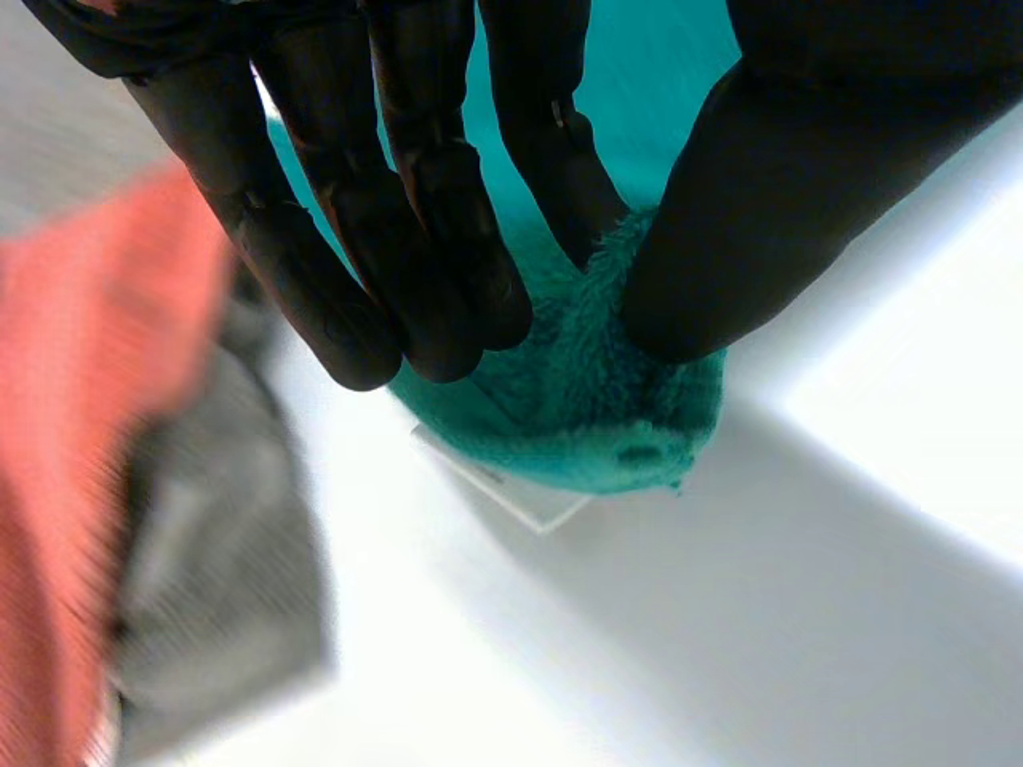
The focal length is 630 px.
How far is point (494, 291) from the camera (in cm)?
13.0
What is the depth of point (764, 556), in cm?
16.9
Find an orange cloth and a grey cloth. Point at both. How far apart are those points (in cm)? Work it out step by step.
Orange cloth: at (112, 291), depth ≈ 26.5 cm
Grey cloth: at (221, 590), depth ≈ 24.1 cm
Offset across the image ≈ 13.3 cm
Depth offset = 26.5 − 24.1 = 2.4 cm
Straight-line distance = √(offset across the image² + depth offset²) = √(13.3² + 2.4²) = 13.5 cm
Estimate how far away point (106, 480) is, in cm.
23.5
